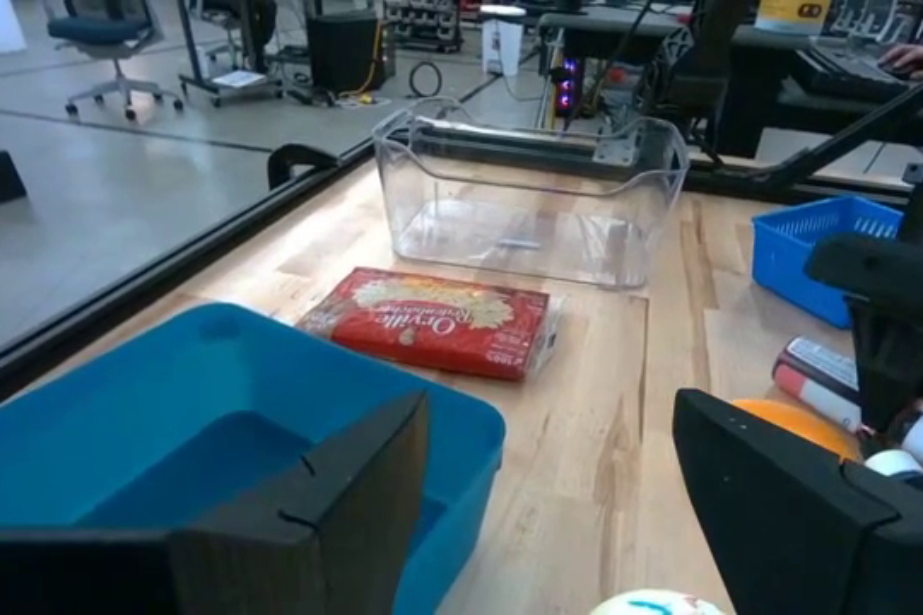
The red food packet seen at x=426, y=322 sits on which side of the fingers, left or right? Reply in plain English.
For alignment with the red food packet seen at x=426, y=322, the direction of travel is left.

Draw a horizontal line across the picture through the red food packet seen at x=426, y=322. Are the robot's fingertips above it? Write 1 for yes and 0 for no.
0.

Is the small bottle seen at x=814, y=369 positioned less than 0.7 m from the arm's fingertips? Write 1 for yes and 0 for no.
1

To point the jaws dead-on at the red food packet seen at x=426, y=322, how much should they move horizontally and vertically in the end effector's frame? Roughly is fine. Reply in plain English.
In gripper coordinates, pointing the fingers straight at the red food packet seen at x=426, y=322 calls for a shift of 0.06 m to the left and 0.08 m down.

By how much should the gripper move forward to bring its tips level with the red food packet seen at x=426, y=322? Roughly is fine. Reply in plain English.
Depth-wise, along the approach, the red food packet seen at x=426, y=322 lies in front of the fingers by 0.25 m.

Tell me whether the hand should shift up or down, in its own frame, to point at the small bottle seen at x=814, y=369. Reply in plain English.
In the gripper's frame, pointing straight at the small bottle seen at x=814, y=369 requires the gripper to move down.

